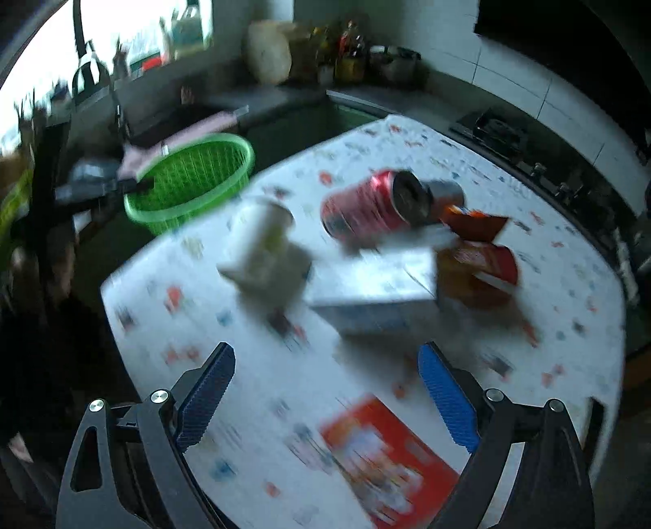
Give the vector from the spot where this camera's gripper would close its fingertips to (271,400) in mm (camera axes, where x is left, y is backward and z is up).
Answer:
(50, -79, -77)

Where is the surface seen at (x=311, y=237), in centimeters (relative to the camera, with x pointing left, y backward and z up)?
(1.7, -31.2, 5.0)

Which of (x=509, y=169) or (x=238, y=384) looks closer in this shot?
(x=238, y=384)

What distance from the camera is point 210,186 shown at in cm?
53.4

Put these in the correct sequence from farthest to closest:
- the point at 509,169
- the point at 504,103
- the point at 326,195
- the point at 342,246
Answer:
the point at 504,103, the point at 509,169, the point at 326,195, the point at 342,246

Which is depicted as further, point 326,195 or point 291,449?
point 326,195

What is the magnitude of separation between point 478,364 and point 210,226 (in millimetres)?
381

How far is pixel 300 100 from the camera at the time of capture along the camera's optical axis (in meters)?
0.665

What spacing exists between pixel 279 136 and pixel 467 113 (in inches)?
29.60

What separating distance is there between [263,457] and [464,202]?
0.364 m

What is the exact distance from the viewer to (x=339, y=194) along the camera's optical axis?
258 mm

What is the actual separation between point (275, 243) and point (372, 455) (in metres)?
0.227

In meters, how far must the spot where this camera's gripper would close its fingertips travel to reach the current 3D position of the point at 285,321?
0.129

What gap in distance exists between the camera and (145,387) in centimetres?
20.1

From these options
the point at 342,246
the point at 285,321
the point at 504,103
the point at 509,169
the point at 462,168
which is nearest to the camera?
the point at 285,321

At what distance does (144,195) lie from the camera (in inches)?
15.90

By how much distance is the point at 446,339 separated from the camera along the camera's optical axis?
24.0 centimetres

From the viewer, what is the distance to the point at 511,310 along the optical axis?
25.7cm

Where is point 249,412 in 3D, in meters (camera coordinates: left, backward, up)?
(0.069, -0.200, -0.125)

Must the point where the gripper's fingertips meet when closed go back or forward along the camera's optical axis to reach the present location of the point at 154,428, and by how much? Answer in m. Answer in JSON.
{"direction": "back", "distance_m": 0.078}

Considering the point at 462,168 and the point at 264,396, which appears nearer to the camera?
the point at 264,396

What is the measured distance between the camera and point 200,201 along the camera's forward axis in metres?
0.332

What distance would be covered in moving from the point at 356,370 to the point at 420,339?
0.076 metres

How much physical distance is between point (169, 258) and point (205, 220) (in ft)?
0.251

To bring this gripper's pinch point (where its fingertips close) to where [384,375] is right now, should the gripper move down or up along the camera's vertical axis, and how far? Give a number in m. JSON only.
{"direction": "down", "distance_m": 0.058}

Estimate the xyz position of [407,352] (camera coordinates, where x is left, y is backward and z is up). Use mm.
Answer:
(-83, -234, -76)

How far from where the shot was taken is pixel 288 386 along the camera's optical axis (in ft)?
0.708
